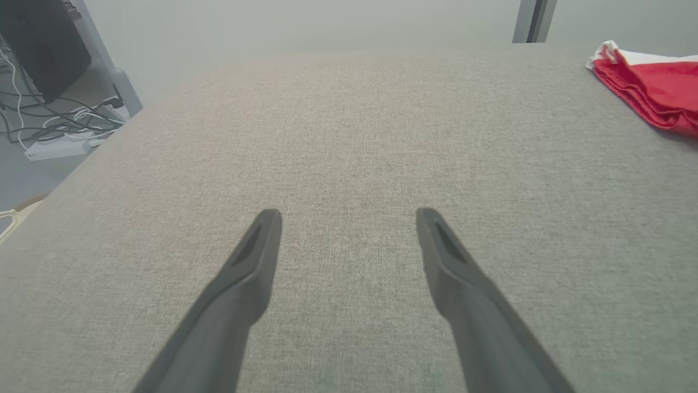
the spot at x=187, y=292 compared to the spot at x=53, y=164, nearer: The spot at x=187, y=292.
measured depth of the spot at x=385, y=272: 18.1 cm.
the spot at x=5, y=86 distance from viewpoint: 118.8 cm.
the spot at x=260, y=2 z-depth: 68.5 cm.
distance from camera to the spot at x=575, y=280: 16.9 cm.
